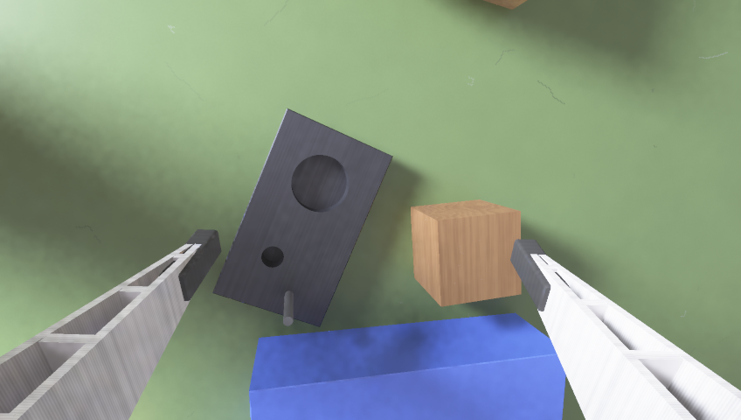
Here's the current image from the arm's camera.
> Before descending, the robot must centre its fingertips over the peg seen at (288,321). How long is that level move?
4.8 centimetres
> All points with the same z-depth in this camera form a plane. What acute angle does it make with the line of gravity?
76 deg
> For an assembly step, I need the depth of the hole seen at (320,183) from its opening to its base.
0.9 centimetres
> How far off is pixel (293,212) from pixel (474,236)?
8.7 centimetres
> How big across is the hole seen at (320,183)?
2.8 centimetres
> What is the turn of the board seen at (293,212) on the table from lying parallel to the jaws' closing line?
68 deg
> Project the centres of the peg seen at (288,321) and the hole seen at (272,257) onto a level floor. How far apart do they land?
2.1 centimetres
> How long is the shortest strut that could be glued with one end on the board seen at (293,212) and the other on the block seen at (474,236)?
2.3 centimetres
